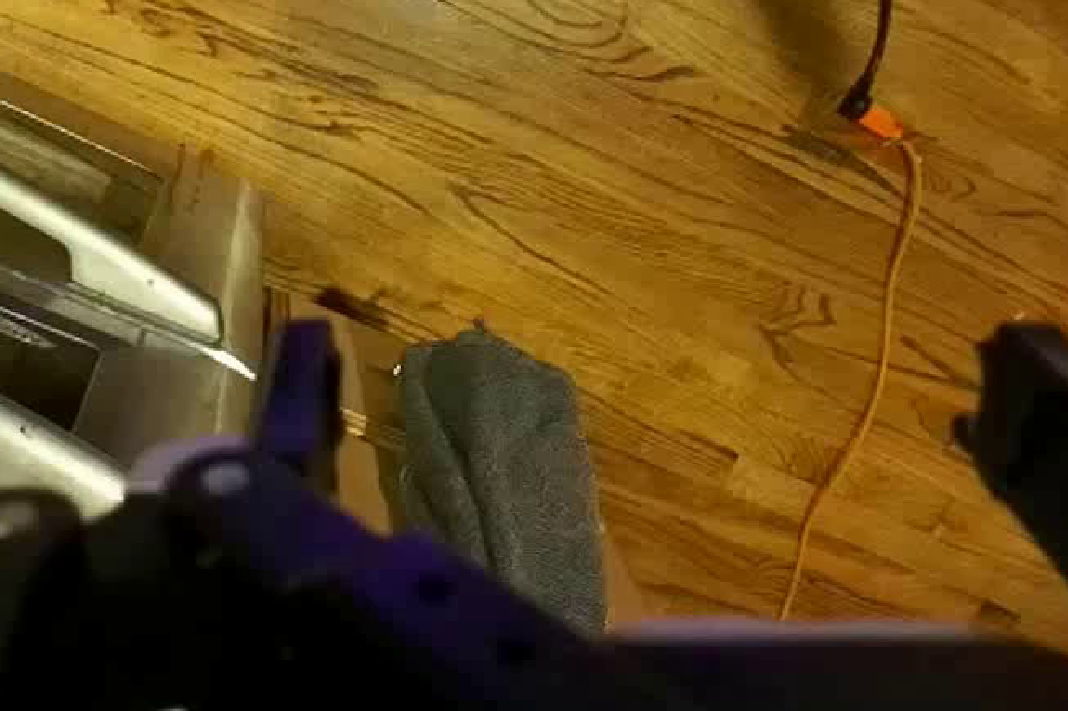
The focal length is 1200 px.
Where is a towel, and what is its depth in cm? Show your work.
Location: (498, 448)
Endpoints: (386, 501), (592, 472)
Size in pixels = sqrt((592 - 386)**2 + (501 - 472)**2) = 208 px
Physical size ~ 16.4 cm
Distance from the camera = focal length * physical size / size in pixels = 1200 * 16.4 / 208 = 94.6 cm
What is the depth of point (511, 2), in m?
1.376
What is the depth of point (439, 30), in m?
1.375
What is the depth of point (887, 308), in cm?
154.9
